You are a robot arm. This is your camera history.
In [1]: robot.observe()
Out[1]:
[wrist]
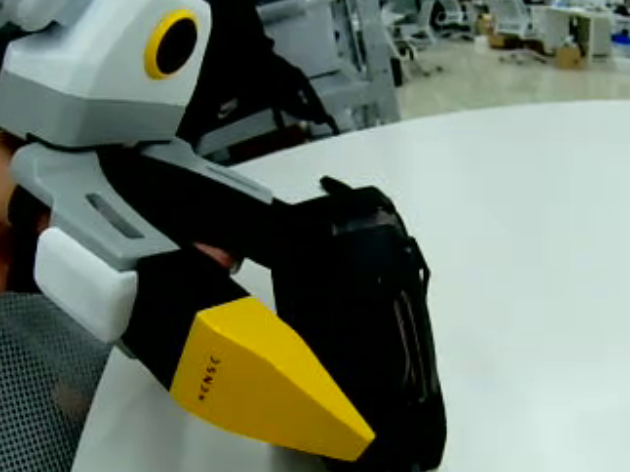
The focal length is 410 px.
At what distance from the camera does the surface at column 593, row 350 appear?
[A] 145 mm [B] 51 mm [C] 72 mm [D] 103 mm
[A] 145 mm
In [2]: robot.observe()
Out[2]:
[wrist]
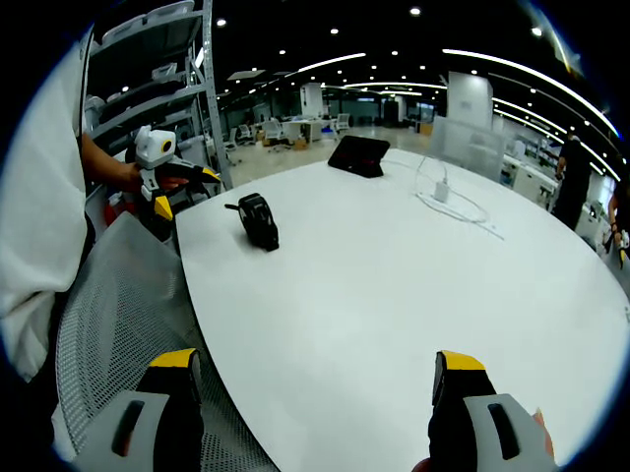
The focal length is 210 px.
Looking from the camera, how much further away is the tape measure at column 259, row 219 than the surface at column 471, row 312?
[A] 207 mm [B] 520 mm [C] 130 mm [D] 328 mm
[C] 130 mm
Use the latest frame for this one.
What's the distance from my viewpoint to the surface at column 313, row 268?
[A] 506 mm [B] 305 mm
[B] 305 mm
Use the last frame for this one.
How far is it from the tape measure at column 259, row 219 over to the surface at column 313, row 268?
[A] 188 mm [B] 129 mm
[B] 129 mm
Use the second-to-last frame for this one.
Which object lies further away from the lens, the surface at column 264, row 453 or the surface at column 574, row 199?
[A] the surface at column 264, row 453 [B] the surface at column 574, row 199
[B] the surface at column 574, row 199
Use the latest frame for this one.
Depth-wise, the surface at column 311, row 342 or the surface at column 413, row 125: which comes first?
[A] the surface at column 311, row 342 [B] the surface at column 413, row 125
[A] the surface at column 311, row 342
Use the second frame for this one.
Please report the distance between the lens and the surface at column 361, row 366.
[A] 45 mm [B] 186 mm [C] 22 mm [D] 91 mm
[B] 186 mm
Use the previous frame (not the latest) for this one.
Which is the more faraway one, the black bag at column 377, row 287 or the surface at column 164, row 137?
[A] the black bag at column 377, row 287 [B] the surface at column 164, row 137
[B] the surface at column 164, row 137
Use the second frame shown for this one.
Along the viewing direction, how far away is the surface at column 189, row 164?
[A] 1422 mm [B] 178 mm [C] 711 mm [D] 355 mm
[D] 355 mm
